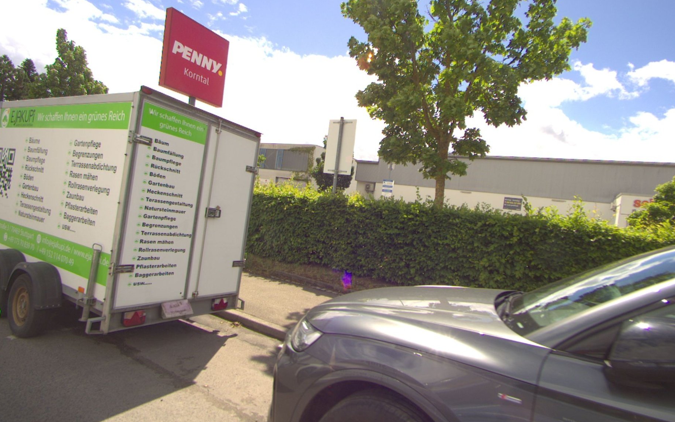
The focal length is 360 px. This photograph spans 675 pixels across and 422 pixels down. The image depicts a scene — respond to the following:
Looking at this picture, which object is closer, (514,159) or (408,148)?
(408,148)

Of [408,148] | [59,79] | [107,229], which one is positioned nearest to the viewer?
[107,229]

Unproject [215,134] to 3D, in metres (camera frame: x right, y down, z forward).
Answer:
(-1.27, -0.76, 3.82)

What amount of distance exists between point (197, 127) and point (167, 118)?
13.2 inches

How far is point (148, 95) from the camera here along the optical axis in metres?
3.16

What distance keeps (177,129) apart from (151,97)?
1.16 feet

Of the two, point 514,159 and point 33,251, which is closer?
point 33,251

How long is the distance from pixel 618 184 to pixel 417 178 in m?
19.2

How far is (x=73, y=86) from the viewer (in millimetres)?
18897

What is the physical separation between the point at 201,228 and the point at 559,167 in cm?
3961

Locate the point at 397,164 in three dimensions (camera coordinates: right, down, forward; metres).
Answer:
(1.28, -0.95, 7.80)

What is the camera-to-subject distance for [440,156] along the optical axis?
674 cm

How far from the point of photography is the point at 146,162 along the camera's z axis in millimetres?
3239

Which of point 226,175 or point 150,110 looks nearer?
point 150,110

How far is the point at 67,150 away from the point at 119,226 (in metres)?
1.24

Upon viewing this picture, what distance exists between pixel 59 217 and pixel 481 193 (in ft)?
132

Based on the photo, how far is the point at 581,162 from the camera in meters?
34.5

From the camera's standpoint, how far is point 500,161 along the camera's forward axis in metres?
38.4

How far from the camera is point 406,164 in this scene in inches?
315

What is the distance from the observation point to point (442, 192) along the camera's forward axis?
677 cm

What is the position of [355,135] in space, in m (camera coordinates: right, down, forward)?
(0.40, -1.60, 8.09)

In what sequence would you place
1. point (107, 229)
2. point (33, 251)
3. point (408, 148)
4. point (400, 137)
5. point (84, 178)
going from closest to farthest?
point (107, 229)
point (84, 178)
point (33, 251)
point (408, 148)
point (400, 137)

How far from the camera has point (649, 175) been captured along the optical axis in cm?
3195
